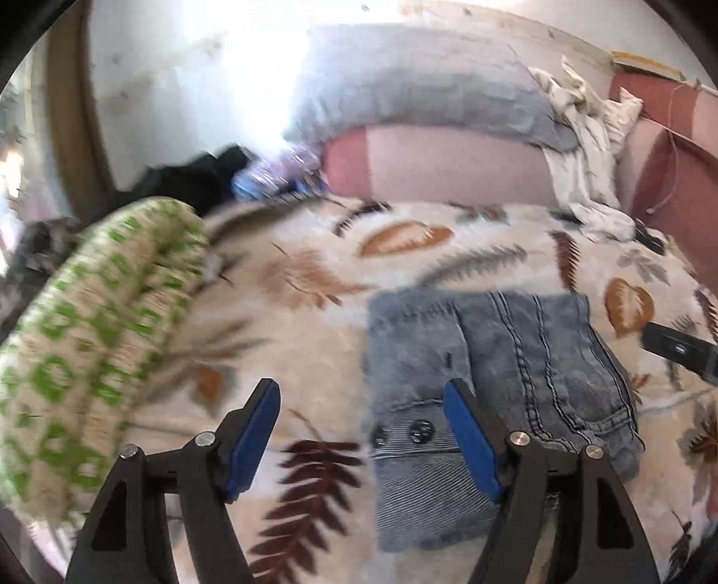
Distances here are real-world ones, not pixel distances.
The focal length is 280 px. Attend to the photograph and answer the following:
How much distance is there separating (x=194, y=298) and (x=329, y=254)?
0.705 feet

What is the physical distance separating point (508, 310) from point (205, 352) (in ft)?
1.011

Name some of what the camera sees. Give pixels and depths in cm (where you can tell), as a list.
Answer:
- grey pillow (406, 84): 44.1 cm
- green-patterned rolled cushion (85, 338)
- leaf-patterned blanket (314, 277): 38.0 cm
- pink padded backrest (453, 164): 51.9 cm

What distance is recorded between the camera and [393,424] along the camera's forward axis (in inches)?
5.64

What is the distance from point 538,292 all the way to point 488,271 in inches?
3.03

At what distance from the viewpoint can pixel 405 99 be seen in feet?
1.514

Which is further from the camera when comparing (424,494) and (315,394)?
(315,394)

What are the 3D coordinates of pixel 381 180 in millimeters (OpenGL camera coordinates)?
(44, 228, -544)

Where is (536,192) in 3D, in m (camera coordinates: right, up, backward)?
(0.395, 0.229, -0.513)

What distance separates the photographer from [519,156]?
49.5 cm

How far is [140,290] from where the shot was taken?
27.9cm

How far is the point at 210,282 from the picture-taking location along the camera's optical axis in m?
0.384

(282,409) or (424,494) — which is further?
(282,409)

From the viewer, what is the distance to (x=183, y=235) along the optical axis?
362 millimetres

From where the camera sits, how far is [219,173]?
611mm

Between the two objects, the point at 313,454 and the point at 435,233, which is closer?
the point at 313,454

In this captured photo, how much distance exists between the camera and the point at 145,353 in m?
0.248

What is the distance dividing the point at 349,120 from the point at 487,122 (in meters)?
0.288
